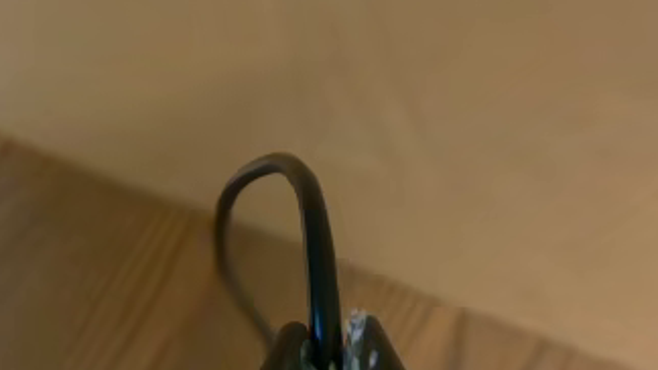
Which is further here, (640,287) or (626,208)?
(640,287)

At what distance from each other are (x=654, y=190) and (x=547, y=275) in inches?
4.72

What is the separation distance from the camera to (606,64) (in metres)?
0.282

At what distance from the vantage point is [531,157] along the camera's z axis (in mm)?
351

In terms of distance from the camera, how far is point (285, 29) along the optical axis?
0.351 metres

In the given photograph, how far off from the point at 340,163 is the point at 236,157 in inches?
3.67

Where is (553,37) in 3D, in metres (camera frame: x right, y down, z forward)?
(0.097, -0.064, 0.283)

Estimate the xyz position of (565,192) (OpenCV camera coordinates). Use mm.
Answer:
(129, 3, 362)

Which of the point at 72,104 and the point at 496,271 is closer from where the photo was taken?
the point at 496,271

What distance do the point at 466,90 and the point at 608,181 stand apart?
8.8 cm

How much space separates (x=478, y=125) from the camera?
13.68 inches

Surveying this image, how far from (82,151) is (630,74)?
48.5cm

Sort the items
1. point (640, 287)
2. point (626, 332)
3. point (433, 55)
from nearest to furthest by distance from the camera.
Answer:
point (433, 55)
point (640, 287)
point (626, 332)

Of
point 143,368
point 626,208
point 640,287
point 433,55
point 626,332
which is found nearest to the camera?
point 433,55

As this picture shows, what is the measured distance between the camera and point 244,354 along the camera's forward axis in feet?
1.681

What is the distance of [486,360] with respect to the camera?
1.638 ft

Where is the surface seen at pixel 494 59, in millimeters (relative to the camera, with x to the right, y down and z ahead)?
(77, -59, 308)

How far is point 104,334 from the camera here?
1.736 ft

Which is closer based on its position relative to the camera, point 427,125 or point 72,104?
point 427,125

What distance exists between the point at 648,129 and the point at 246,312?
339 mm

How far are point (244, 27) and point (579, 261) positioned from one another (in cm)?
24.4

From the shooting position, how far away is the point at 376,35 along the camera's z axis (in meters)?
0.327

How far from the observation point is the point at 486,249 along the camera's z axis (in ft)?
1.452
